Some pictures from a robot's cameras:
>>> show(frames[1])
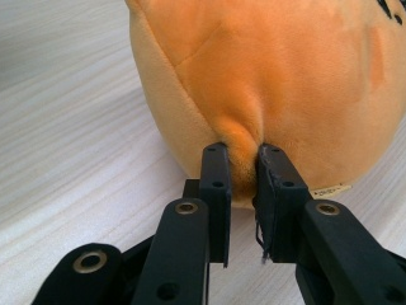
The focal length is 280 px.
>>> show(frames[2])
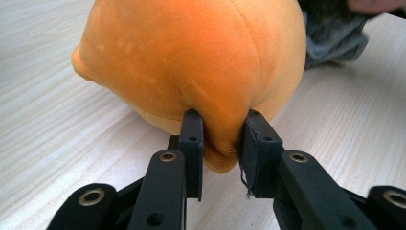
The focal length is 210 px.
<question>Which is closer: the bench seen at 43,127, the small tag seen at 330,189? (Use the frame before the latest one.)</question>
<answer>the small tag</answer>
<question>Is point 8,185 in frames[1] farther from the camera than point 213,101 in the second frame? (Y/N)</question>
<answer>Y</answer>
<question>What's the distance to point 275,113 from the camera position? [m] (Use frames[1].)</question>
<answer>approx. 0.095 metres</answer>
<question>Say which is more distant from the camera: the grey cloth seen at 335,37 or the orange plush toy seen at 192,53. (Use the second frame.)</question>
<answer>the grey cloth</answer>
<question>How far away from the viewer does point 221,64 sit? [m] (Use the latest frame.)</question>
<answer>approx. 0.080 metres</answer>
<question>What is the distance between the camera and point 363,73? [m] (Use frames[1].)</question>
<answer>approx. 0.116 metres</answer>
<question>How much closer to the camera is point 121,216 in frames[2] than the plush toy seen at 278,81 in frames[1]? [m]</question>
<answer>0.047 metres</answer>
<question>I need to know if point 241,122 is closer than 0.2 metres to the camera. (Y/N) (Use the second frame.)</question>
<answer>Y</answer>
